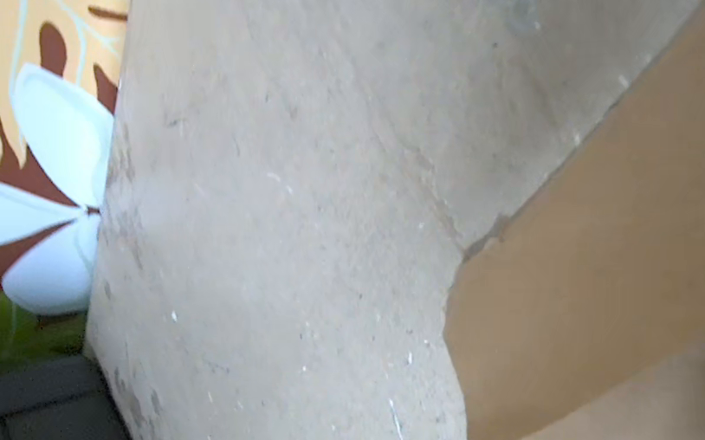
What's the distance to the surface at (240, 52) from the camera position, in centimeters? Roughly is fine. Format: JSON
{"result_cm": 24}
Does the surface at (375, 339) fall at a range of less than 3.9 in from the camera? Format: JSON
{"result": false}
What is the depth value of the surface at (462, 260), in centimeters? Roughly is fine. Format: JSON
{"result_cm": 15}
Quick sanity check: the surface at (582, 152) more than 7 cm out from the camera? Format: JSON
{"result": true}
